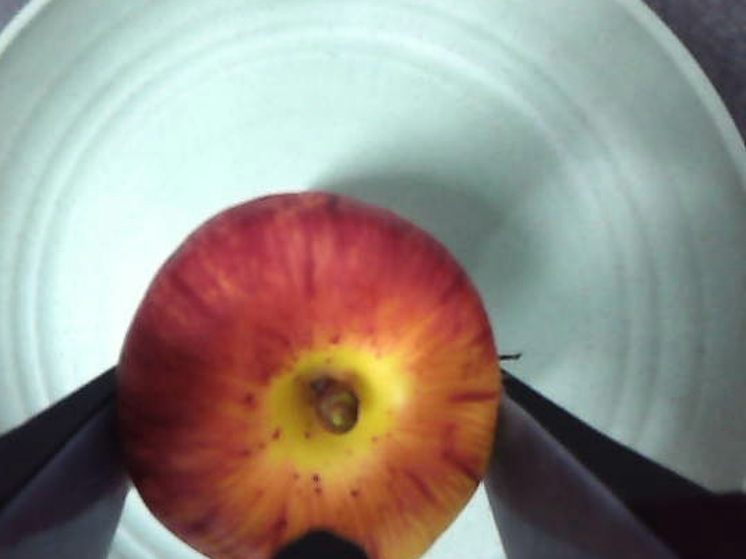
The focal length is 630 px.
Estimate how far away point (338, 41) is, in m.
0.160
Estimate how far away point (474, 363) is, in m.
0.105
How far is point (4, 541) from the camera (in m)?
0.080
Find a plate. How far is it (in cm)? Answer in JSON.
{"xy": [449, 71], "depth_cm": 15.6}
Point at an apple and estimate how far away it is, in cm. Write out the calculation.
Position in the image: (310, 377)
Endpoints: (118, 391), (499, 382)
Apparent size = √((499 − 118)² + (391 − 382)²) = 381 px
Actual size ≈ 6.4 cm
Depth = focal length × actual size / apparent size = 630 × 6.4 / 381 = 10.6 cm
